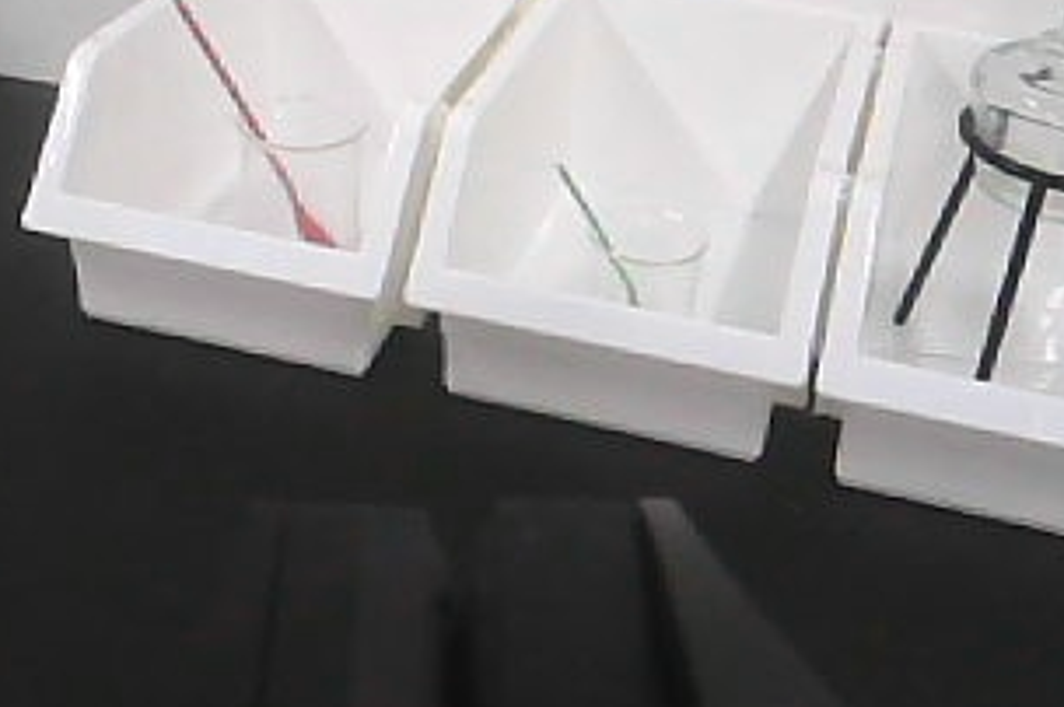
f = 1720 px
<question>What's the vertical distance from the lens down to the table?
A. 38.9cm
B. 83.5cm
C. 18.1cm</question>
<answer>A.</answer>
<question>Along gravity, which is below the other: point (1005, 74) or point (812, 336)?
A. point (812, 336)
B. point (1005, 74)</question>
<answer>A.</answer>
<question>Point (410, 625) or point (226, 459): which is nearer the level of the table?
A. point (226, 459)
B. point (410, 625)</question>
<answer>A.</answer>
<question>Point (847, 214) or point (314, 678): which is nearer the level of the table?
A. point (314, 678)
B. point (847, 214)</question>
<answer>B.</answer>
